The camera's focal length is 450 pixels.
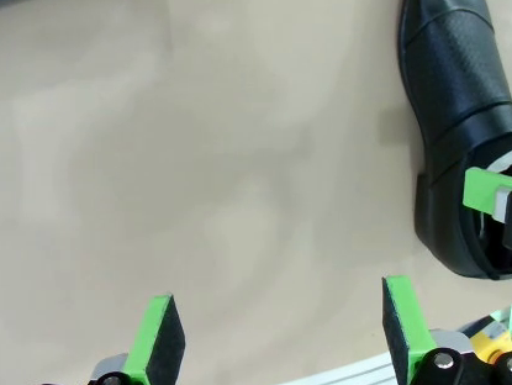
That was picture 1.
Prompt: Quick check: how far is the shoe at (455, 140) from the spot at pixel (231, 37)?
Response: 17.8 centimeters

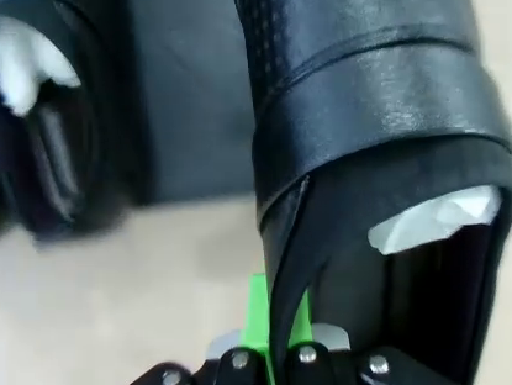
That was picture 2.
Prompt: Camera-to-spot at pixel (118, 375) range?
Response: 35.7 centimeters

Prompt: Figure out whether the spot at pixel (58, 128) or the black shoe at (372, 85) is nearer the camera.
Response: The black shoe at (372, 85)

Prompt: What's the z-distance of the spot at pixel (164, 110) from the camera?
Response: 27.6 centimeters

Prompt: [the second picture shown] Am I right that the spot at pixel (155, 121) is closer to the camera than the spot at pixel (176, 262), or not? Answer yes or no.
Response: Yes

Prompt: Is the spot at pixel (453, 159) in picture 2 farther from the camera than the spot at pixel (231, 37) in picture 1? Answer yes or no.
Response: No

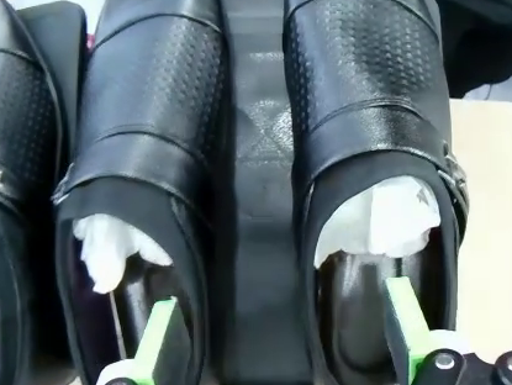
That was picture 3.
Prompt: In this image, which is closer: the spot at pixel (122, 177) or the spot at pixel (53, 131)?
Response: The spot at pixel (122, 177)

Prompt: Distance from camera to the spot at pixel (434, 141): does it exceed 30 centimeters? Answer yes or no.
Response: No

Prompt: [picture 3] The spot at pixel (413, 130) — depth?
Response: 16.6 centimeters

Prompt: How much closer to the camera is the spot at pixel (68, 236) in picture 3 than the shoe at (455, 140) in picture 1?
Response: 10.7 centimeters

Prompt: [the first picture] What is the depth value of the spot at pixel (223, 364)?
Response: 39.9 centimeters

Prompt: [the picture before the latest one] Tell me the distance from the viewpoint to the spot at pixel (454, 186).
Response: 8.2 centimeters

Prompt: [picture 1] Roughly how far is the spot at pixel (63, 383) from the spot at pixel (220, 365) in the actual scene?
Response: 15.3 centimeters

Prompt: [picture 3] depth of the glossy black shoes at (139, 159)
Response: 17.4 centimeters

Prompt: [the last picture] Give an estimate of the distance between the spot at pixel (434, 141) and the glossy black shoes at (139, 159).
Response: 11.8 centimeters

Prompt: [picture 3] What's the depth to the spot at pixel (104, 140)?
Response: 18.3 centimeters

